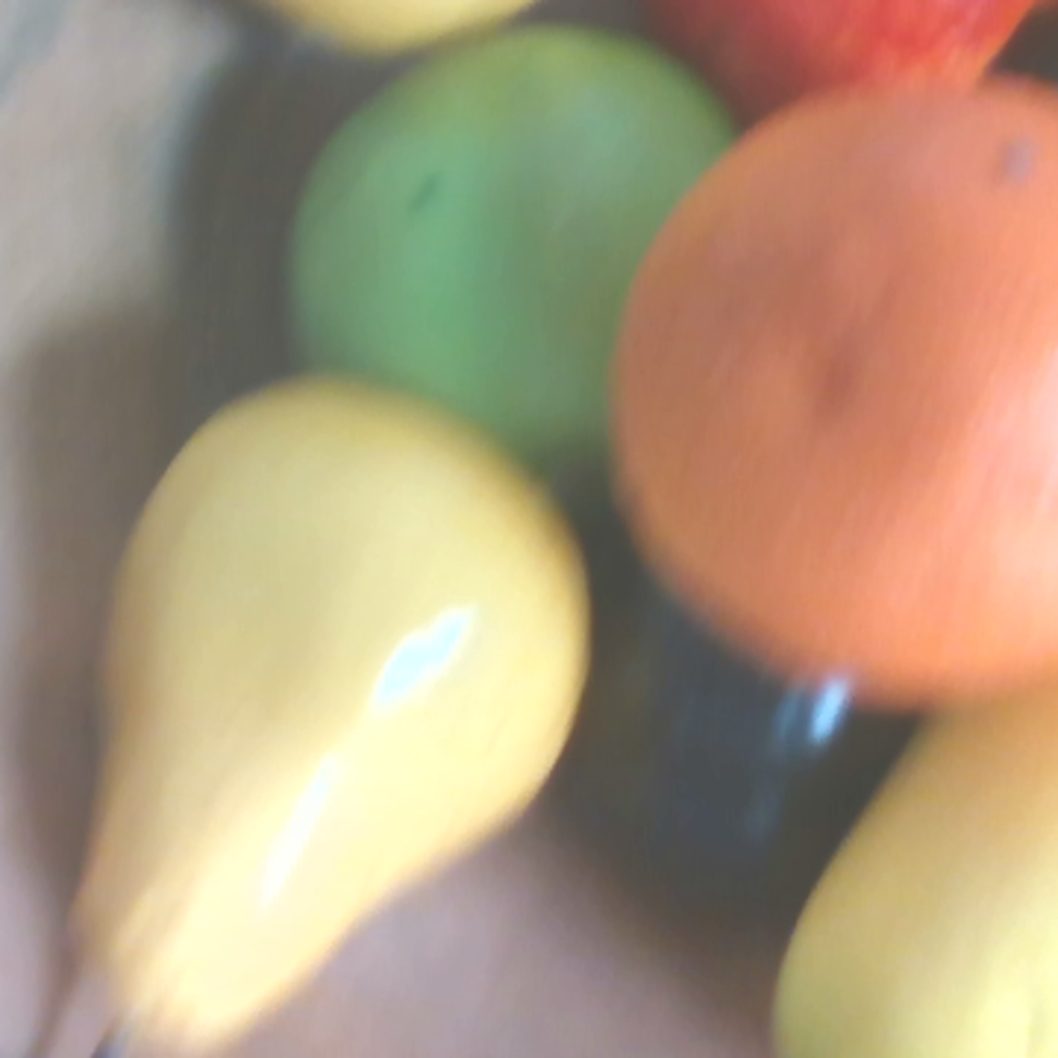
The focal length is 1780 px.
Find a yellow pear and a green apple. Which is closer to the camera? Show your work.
Yellow pear: at (339, 695), depth ≈ 22.7 cm
Green apple: at (504, 236), depth ≈ 25.5 cm
Comparison: 22.7 < 25.5
Answer: yellow pear
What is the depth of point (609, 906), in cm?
27.6
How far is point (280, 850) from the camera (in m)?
0.226
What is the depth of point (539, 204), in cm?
25.6
